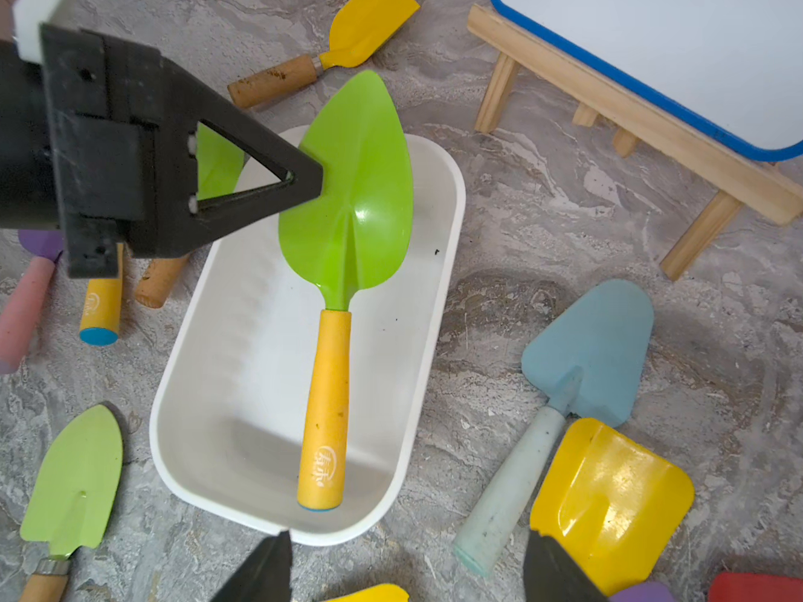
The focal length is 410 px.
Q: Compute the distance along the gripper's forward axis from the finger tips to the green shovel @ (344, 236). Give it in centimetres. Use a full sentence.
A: In the pointing direction, the distance still to close between the jaws and the green shovel @ (344, 236) is 14.2 centimetres.
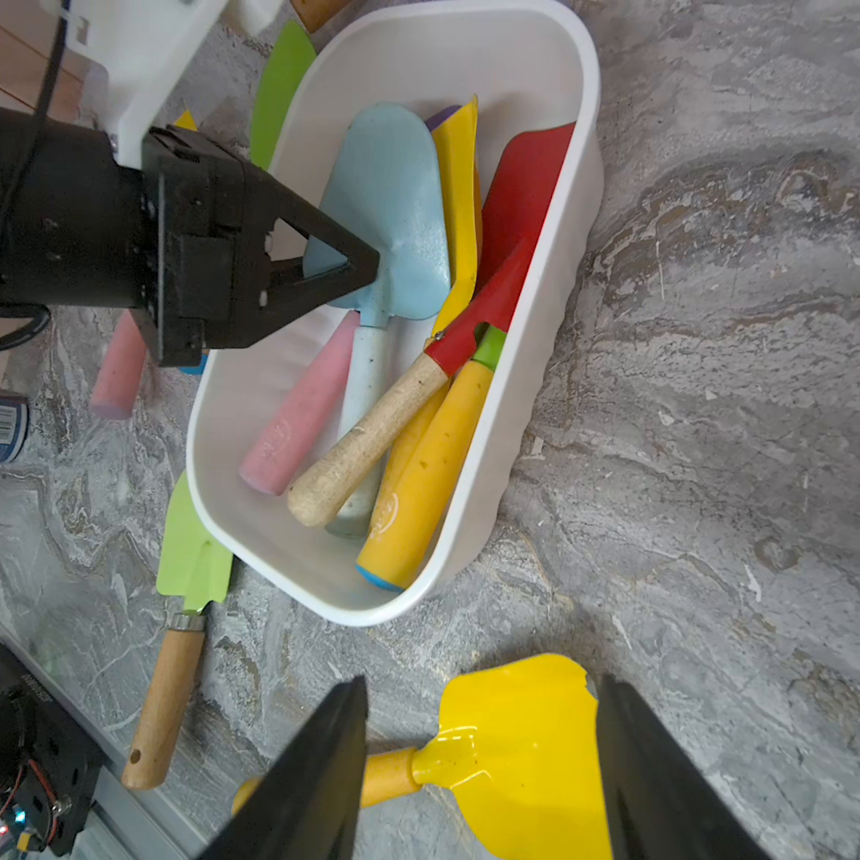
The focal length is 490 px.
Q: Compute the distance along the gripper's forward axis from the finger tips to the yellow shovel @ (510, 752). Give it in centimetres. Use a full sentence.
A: In the pointing direction, the distance still to close between the jaws and the yellow shovel @ (510, 752) is 7.1 centimetres.
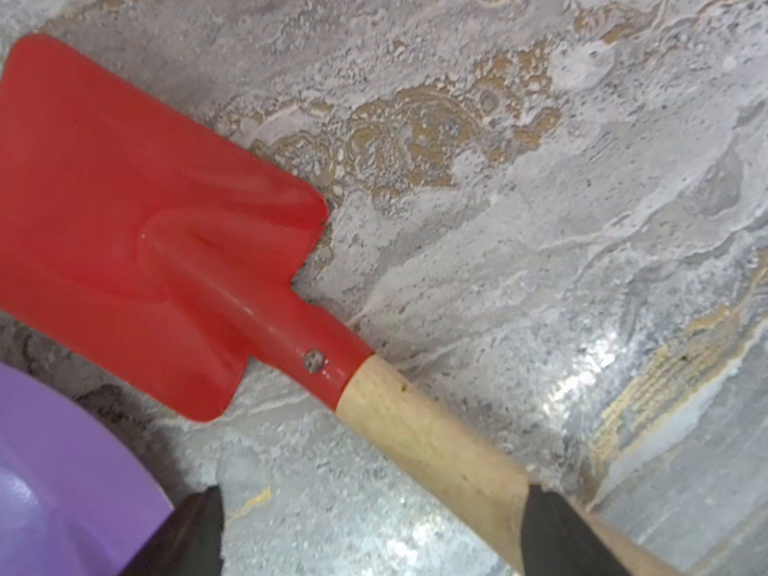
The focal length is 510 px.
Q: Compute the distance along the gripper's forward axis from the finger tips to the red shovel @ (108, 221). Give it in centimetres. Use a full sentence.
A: In the pointing direction, the distance still to close between the jaws and the red shovel @ (108, 221) is 6.4 centimetres.
